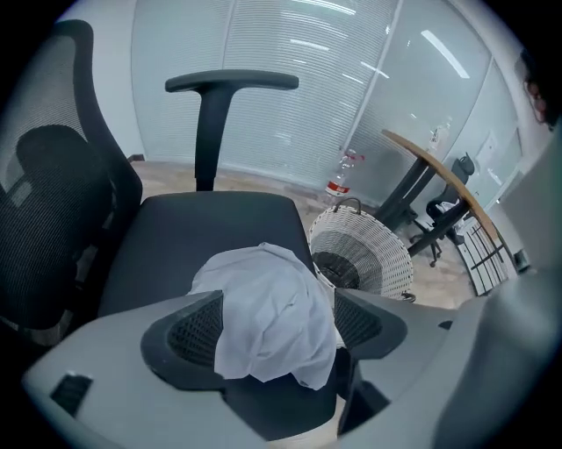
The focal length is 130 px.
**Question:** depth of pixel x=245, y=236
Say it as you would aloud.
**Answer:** two hundred sixty-nine millimetres

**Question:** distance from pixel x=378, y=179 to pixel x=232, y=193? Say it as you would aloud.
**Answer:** one thousand four hundred thirty-one millimetres

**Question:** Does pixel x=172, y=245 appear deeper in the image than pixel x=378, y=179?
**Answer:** no

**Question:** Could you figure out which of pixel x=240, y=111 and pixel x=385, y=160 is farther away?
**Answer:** pixel x=385, y=160

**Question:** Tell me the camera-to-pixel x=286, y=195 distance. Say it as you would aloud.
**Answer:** one thousand one hundred forty-three millimetres

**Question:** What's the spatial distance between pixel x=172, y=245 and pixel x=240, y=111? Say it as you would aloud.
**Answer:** one thousand one hundred fifty-two millimetres

